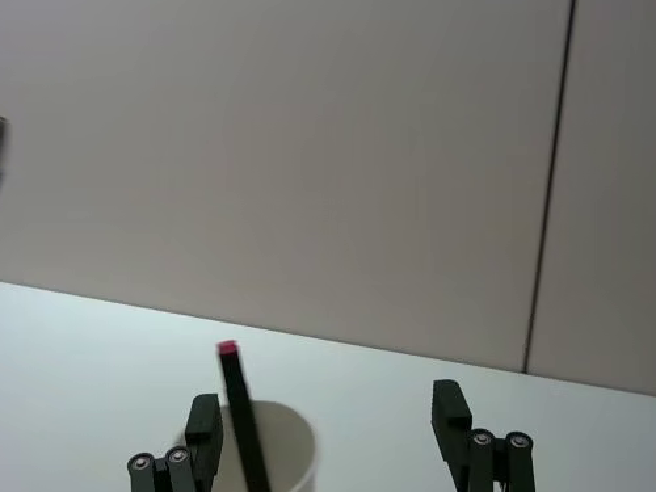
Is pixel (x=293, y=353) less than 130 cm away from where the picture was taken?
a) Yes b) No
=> a) Yes
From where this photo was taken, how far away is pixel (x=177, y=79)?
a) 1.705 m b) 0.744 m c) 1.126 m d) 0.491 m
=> d) 0.491 m
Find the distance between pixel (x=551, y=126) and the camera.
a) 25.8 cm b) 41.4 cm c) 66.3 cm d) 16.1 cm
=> b) 41.4 cm
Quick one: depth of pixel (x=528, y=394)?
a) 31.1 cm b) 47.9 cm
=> b) 47.9 cm
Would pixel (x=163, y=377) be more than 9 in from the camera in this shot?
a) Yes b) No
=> a) Yes
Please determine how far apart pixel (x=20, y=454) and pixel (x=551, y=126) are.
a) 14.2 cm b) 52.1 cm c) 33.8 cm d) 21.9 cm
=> b) 52.1 cm
